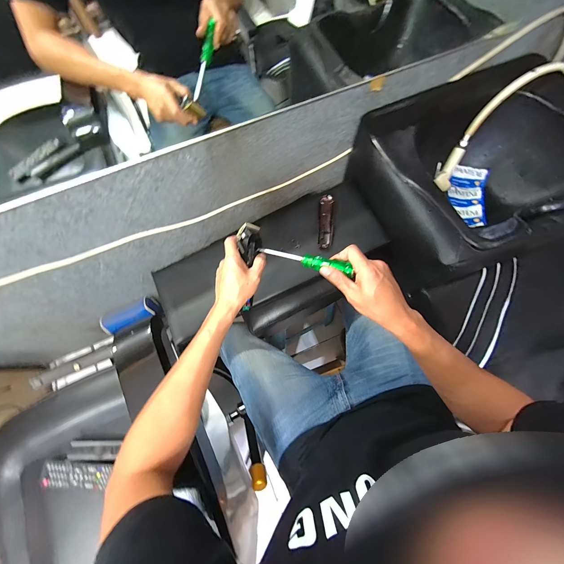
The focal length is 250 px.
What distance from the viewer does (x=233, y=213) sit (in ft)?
2.390

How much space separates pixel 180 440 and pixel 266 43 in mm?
1591

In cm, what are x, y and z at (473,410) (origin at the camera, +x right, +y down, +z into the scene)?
(27.9, 18.9, 36.6)

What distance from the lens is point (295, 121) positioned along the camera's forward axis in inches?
21.39

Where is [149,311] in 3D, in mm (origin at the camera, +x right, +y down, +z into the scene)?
(-502, 114, 949)

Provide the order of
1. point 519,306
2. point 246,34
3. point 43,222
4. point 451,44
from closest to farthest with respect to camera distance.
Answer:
point 43,222 → point 519,306 → point 451,44 → point 246,34

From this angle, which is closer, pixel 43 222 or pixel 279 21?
pixel 43 222

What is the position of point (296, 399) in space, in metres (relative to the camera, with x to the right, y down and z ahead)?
(0.034, 0.273, 0.580)

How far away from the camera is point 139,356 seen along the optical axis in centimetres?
43.6

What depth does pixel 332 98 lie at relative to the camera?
0.532 metres

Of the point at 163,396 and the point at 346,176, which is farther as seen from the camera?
the point at 346,176

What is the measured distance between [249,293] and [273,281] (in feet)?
0.571

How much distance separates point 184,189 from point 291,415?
569 millimetres

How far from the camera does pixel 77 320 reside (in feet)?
2.994

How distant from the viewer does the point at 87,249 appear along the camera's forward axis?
2.069ft

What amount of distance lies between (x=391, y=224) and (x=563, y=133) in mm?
430

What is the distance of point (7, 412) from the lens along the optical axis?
0.858m

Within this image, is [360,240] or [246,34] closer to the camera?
[360,240]

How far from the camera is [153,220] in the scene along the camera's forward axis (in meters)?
0.625

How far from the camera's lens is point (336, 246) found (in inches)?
24.31

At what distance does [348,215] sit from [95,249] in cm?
64.3

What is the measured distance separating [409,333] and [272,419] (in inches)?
14.46

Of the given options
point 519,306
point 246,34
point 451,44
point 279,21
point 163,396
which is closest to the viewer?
point 163,396
